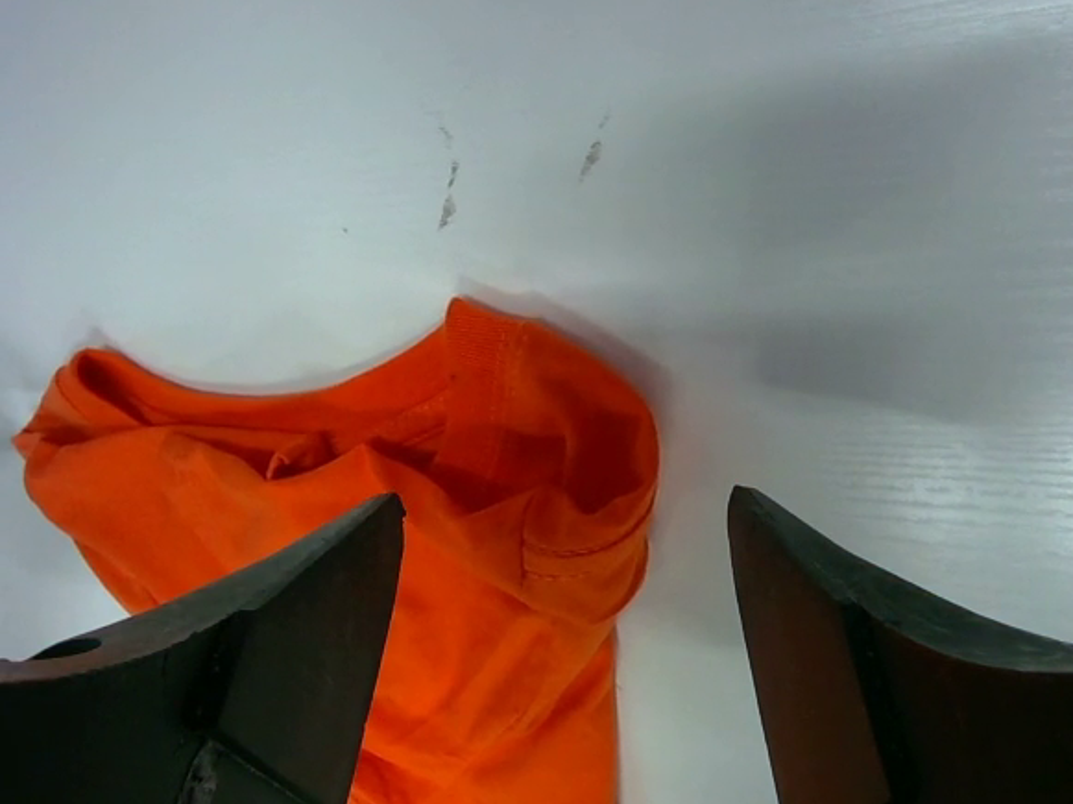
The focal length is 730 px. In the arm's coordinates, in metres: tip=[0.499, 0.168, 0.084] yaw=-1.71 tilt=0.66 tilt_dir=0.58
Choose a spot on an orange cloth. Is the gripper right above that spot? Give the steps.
Orange cloth: at (516, 450)
Where the gripper would land: (645, 430)
Error right in the image ~ -0.038 m
Error up in the image ~ -0.012 m
Image right, in the arm's axes = (cos(yaw), sin(yaw)) = (cos(-1.71), sin(-1.71)) = (-0.139, -0.990)
Image up, in the arm's axes = (-sin(yaw), cos(yaw)) = (0.990, -0.139)
Move = error right * image right + error up * image up = -0.038 * (-0.139, -0.990) + (-0.012) * (0.990, -0.139) = (-0.007, 0.039) m
Goal = tip + move = (0.499, 0.168) + (-0.007, 0.039) = (0.492, 0.207) m
Distance to move = sqrt((-0.007)**2 + 0.039**2) = 0.040 m
Lined up (within 0.02 m)? 0.040 >= 0.02, so no
